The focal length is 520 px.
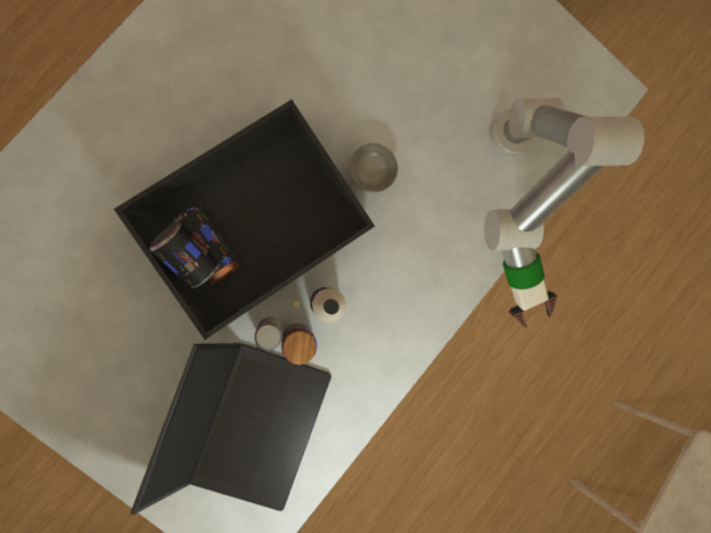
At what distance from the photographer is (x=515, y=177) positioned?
1.216m

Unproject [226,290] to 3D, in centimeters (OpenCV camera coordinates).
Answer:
(-27.8, 5.3, 111.8)

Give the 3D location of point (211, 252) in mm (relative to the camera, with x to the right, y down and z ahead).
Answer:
(-290, -28, 1043)

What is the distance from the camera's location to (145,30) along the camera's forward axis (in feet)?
3.614

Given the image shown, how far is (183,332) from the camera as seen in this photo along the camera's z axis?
3.634 ft

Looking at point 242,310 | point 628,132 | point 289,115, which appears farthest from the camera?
point 289,115

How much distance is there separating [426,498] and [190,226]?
1.610m

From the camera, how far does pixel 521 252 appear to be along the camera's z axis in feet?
3.308

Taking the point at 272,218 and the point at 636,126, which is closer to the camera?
the point at 636,126

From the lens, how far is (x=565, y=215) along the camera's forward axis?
2.211m

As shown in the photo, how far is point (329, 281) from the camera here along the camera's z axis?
3.781 ft

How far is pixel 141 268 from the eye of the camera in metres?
1.097

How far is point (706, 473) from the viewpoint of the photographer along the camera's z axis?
5.848 feet

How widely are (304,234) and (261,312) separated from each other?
0.631ft

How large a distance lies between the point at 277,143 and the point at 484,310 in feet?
4.333

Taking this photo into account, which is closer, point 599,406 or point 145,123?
point 145,123

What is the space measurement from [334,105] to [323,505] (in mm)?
1585
